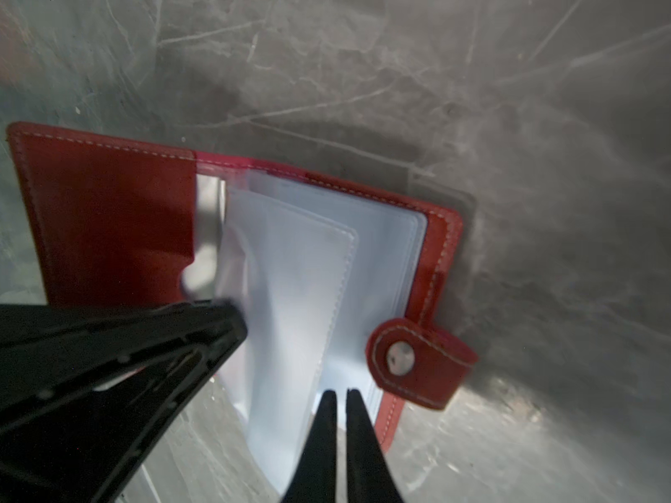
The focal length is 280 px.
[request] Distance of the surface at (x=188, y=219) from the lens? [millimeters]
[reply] About 115 mm.
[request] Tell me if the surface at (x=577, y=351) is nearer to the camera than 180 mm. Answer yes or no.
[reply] yes
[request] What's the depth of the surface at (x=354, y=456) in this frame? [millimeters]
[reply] I'd estimate 70 mm.
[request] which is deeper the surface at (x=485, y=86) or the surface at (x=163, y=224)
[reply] The surface at (x=163, y=224), it's more distant.
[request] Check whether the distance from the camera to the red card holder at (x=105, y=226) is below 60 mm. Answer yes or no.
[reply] no
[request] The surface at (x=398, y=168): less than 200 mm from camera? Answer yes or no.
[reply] yes
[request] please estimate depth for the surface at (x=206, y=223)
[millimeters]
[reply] Its depth is about 121 mm.
